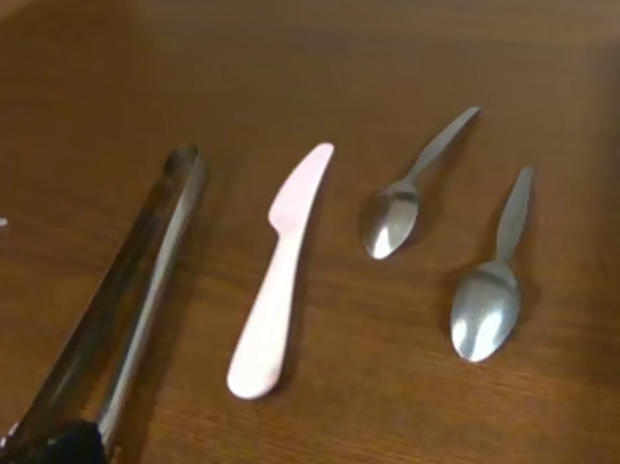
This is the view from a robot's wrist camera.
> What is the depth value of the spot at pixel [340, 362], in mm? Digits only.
278
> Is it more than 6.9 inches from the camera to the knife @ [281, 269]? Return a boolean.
True
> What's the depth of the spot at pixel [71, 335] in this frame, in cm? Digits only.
31.2
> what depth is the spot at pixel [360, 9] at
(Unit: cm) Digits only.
52.5
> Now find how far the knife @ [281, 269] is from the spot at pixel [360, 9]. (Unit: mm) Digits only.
289
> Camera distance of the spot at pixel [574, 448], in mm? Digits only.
228
